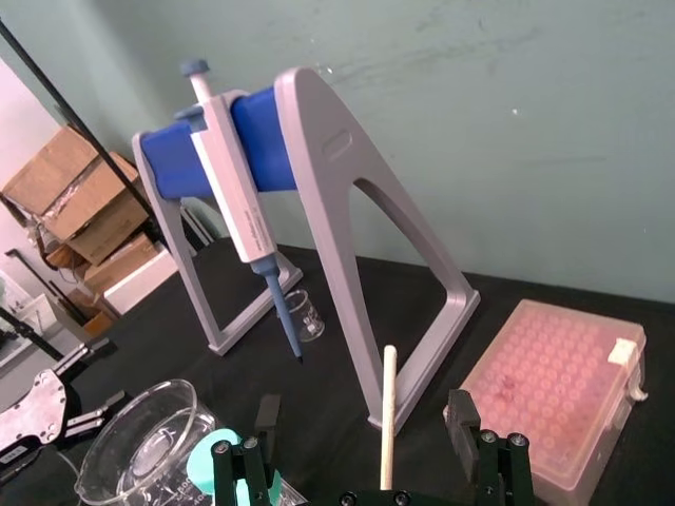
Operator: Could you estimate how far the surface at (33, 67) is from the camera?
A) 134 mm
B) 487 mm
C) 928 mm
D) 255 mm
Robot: C) 928 mm
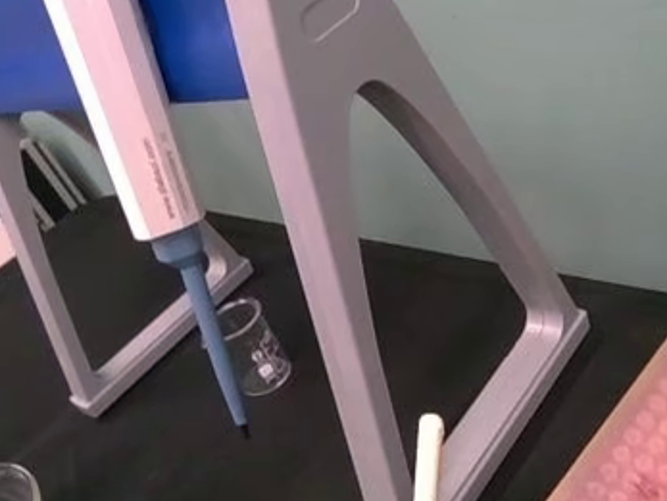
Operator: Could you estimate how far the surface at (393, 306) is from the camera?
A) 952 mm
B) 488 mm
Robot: B) 488 mm
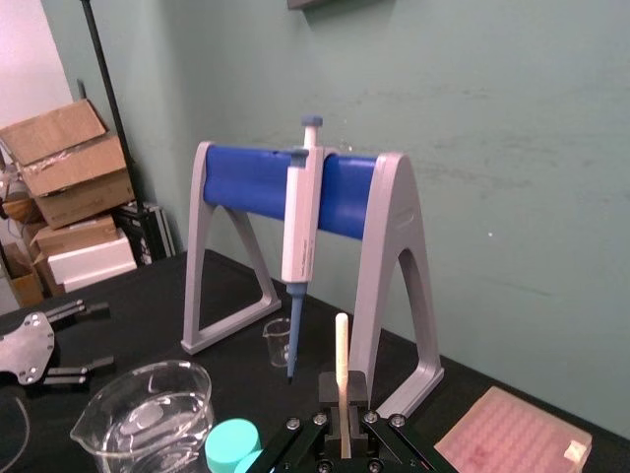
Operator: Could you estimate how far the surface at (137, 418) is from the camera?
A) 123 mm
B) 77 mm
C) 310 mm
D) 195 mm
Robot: C) 310 mm
